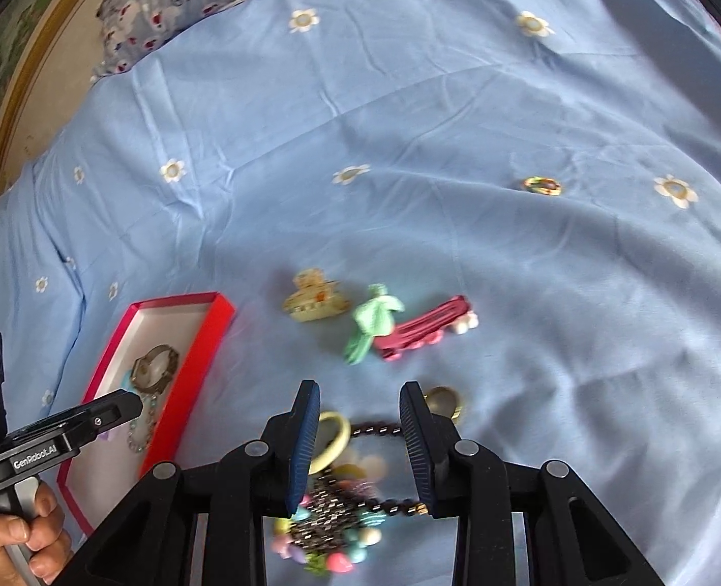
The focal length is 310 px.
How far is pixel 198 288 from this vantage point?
370mm

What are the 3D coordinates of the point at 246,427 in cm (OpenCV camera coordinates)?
(-7.8, 9.1, 19.0)

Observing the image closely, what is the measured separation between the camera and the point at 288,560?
4.56 inches

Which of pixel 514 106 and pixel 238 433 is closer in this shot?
pixel 238 433

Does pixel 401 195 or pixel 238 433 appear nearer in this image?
pixel 238 433

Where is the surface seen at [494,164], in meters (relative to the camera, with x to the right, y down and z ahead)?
(0.121, -0.118, 0.249)

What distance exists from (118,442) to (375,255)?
0.331m

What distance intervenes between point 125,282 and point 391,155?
0.573 metres

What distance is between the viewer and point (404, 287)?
204mm

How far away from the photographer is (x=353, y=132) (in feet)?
1.190

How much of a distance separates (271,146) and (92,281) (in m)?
0.619

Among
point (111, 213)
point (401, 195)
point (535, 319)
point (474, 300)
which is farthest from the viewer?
point (111, 213)

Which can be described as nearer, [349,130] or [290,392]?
[290,392]

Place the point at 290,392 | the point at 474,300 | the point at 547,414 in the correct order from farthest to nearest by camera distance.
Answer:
the point at 290,392 > the point at 474,300 > the point at 547,414

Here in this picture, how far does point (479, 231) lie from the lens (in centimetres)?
20.0

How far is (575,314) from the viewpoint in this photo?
136mm

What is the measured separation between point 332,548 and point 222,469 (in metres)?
0.093

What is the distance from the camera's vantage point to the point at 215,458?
0.181 meters

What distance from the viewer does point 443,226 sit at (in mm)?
218

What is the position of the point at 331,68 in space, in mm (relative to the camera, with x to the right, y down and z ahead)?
(-39, -318, 358)

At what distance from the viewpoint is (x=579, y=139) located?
227 mm

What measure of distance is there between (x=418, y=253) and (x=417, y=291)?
0.097 ft

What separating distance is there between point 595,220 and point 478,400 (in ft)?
0.438
